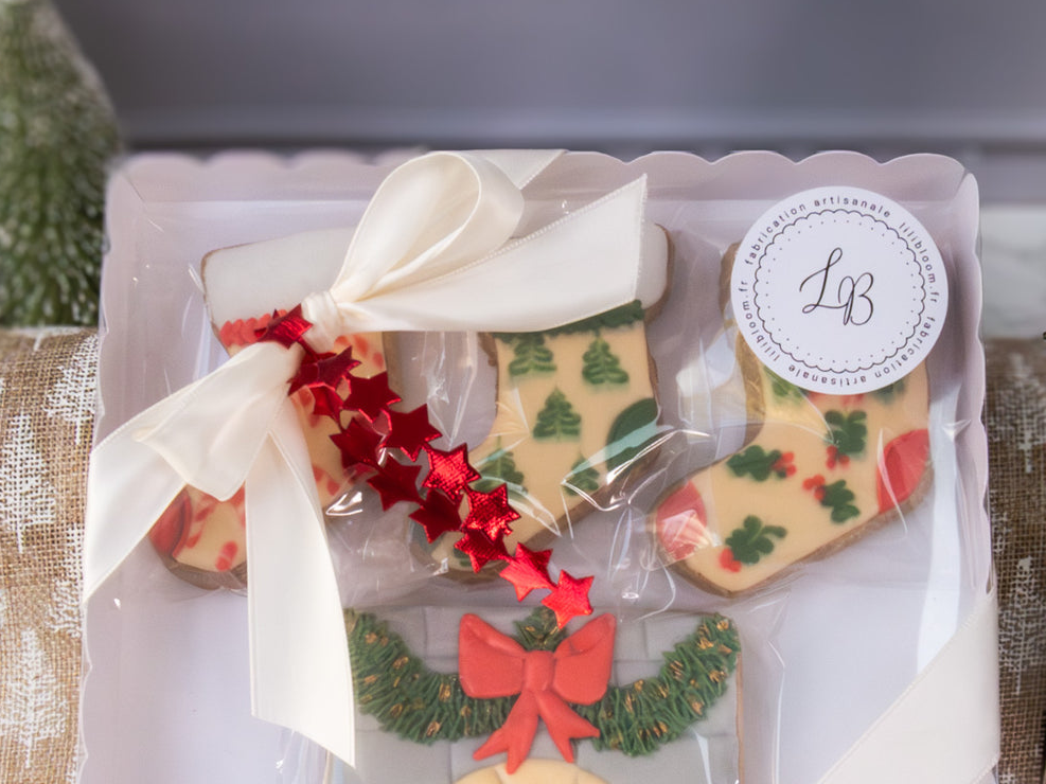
A gripper closing on the red star garland at (404, 476) needs an opening of about 1.9 centimetres.
Along its longest axis, the red star garland at (404, 476) measures 9.3 centimetres.
The distance separating the white gift box at (800, 636) and the red star garland at (404, 476) is roughly 9.1 centimetres.
The estimate for the length of the stocking cookie at (238, 322) is 7.8 centimetres.
From the viewpoint of this photo, the stocking cookie at (238, 322) is 36.3 centimetres away.
